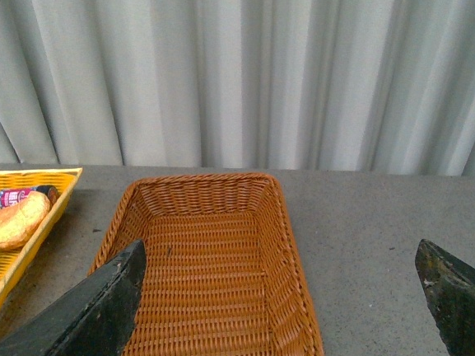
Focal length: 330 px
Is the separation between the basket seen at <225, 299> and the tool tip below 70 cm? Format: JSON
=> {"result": true}
